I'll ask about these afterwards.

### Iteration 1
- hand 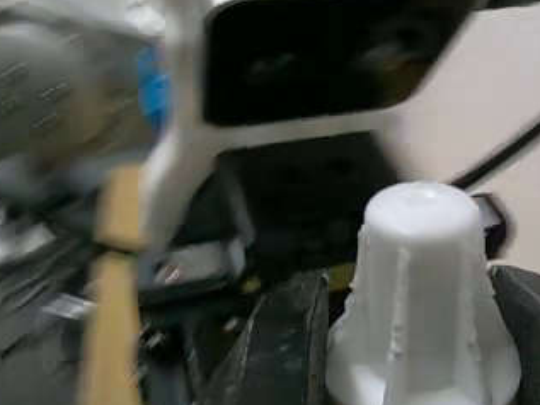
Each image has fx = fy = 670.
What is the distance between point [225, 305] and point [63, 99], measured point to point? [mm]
about 112 mm
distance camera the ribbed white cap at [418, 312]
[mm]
about 74 mm
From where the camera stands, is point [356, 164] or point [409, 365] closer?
point [409, 365]

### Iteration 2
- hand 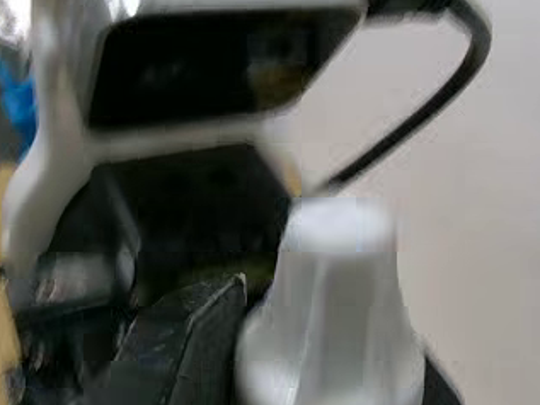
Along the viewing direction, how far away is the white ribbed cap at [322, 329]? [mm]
about 82 mm
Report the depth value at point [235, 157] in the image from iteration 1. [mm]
about 144 mm
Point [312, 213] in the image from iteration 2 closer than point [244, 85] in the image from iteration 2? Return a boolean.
true
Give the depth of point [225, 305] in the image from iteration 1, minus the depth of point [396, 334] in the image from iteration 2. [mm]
49 mm
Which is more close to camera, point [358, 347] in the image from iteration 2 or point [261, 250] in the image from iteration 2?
point [358, 347] in the image from iteration 2
